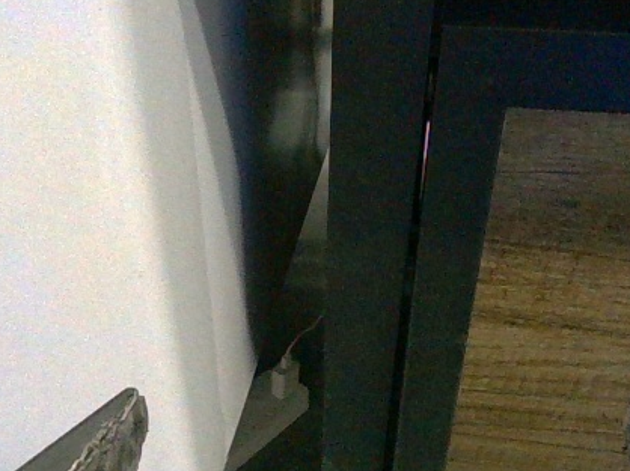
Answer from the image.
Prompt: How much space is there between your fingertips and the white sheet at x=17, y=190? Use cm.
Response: Approximately 17.1 centimeters.

